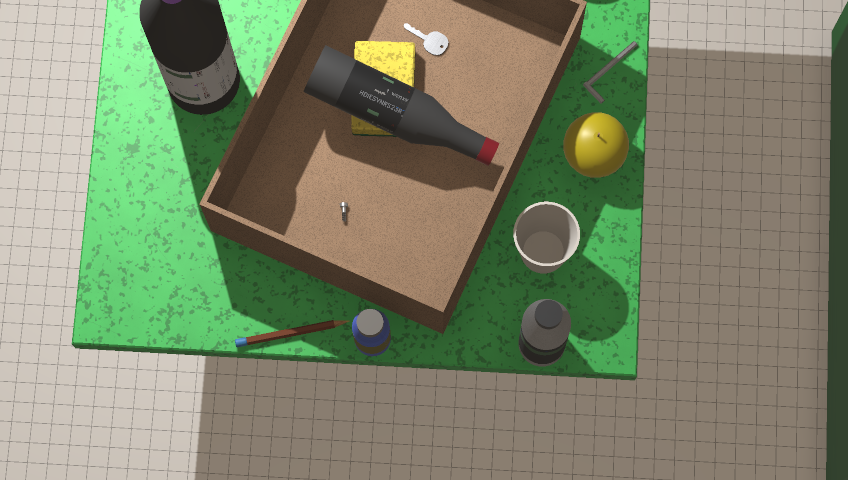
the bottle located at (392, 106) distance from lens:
2.4 metres
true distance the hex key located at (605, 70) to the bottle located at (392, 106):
0.3 metres
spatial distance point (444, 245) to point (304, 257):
0.2 metres
